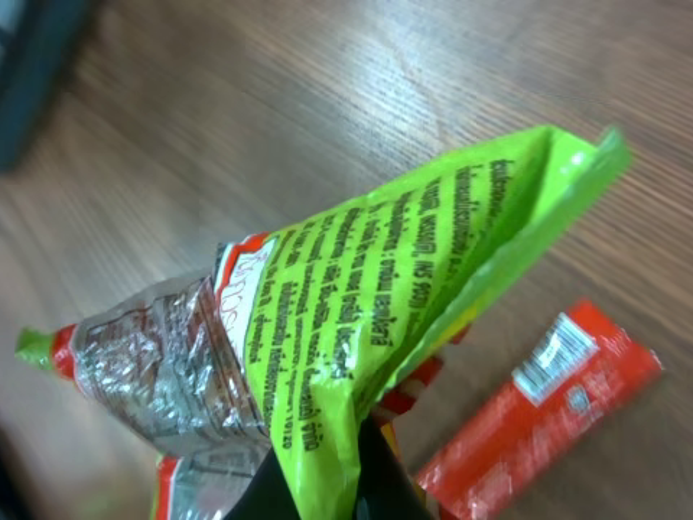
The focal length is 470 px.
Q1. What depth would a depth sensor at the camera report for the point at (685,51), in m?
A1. About 0.180 m

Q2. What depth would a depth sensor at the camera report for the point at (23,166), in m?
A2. About 0.368 m

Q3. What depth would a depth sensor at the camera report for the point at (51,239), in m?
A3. About 0.344 m

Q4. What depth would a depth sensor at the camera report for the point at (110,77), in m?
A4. About 0.327 m

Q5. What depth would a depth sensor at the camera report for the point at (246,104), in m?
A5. About 0.271 m

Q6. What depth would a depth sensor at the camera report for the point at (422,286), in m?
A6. About 0.074 m

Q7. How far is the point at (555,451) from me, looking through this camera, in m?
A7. About 0.182 m

